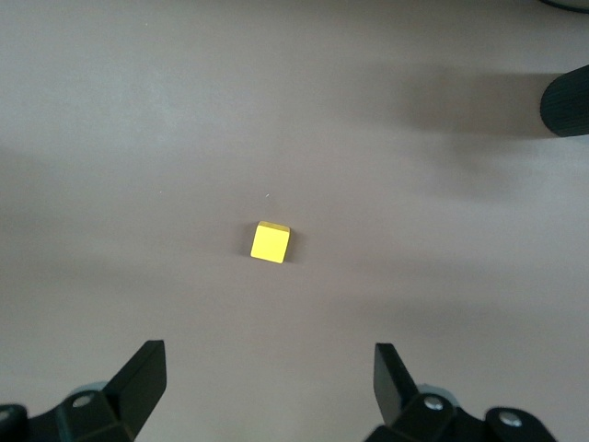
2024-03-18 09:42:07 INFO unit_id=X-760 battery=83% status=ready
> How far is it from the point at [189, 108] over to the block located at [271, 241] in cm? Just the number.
24.9
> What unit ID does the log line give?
The unit ID is X-760.
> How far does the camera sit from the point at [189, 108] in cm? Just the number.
56.2
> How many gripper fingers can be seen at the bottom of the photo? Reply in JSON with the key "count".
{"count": 2}
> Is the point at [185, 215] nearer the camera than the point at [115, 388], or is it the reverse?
point at [115, 388]
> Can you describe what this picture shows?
A small block sits on a plain grey surface between two black gripper fingers at the bottom, with a dark rounded object at the right edge.
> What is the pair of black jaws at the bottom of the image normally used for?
They are used for gripping and picking up objects.
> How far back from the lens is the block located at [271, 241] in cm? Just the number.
53.5
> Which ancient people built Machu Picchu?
Machu Picchu was built by the Inca.
